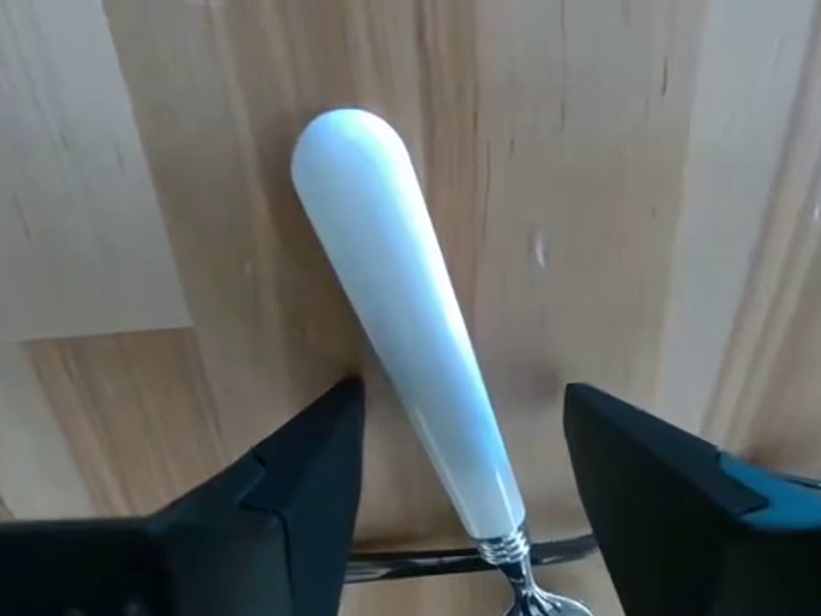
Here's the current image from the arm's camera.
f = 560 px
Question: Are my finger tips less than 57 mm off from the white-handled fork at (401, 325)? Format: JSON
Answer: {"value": true}

